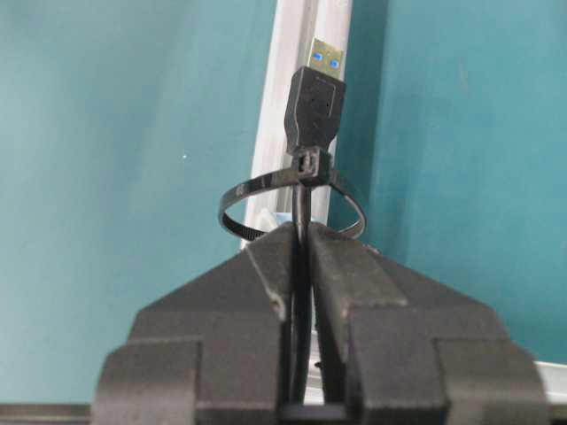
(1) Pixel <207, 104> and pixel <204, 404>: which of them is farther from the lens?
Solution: pixel <207, 104>
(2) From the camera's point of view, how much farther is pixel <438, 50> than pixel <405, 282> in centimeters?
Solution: 15.9cm
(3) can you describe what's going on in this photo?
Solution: a black usb cable with a zip tie looped around it is held up above a teal surface. dark gripper fingers come in from the bottom of the frame, and a long white strip runs behind the cable.
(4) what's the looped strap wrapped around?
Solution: the black cable
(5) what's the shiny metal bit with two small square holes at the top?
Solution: a usb connector
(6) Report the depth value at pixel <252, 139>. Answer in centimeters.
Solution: 24.5cm
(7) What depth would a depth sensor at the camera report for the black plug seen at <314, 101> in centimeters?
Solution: 14.7cm
